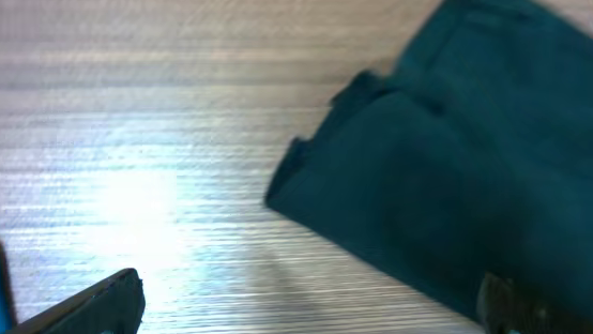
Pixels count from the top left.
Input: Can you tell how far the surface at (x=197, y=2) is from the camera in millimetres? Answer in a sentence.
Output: The camera is 204 millimetres from the surface at (x=197, y=2).
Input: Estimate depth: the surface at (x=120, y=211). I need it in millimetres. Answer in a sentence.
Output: The camera is 178 millimetres from the surface at (x=120, y=211).
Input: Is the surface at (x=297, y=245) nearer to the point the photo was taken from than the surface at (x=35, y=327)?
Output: no
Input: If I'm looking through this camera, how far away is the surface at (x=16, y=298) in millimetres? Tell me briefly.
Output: 169 millimetres or so.
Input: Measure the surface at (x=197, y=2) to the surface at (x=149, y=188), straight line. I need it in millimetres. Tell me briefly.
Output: About 111 millimetres, straight-line.
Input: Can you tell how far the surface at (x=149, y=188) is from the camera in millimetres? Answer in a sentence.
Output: I'd say 180 millimetres.
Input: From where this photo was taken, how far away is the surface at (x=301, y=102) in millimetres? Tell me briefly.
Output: Approximately 190 millimetres.
